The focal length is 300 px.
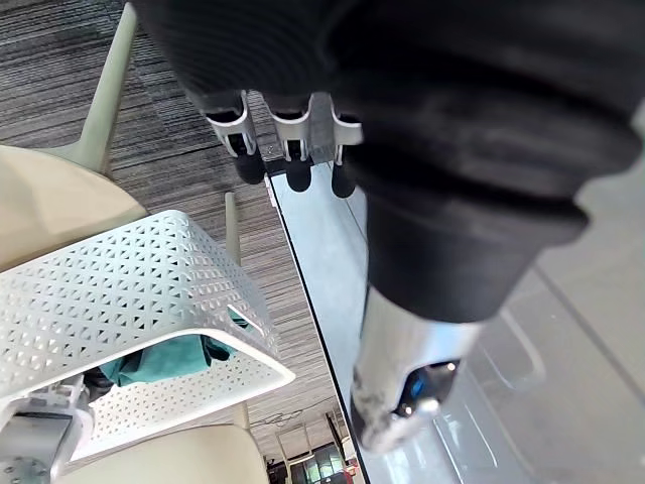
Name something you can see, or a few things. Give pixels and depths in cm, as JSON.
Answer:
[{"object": "basket", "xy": [130, 291], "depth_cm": 26.9}]

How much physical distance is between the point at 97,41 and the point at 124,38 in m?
0.143

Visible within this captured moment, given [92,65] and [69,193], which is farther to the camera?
[92,65]

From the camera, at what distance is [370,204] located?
0.069m

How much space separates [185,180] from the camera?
0.715m

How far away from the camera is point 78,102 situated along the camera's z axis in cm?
53.3

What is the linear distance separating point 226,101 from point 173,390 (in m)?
0.472

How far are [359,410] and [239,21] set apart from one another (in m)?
0.123

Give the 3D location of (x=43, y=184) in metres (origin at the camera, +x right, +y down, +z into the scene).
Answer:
(-0.235, -0.054, 0.248)

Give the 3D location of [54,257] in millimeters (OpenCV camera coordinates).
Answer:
(-266, 8, 292)

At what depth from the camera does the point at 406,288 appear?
0.072 metres

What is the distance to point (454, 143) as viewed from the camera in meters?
0.051

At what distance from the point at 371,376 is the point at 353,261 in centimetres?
46.1

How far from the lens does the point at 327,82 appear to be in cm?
6.1

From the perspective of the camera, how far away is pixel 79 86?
0.517m

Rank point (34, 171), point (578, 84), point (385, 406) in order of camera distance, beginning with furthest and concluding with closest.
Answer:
point (34, 171) > point (385, 406) > point (578, 84)

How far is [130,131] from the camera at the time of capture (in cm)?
59.8

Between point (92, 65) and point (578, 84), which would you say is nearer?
point (578, 84)
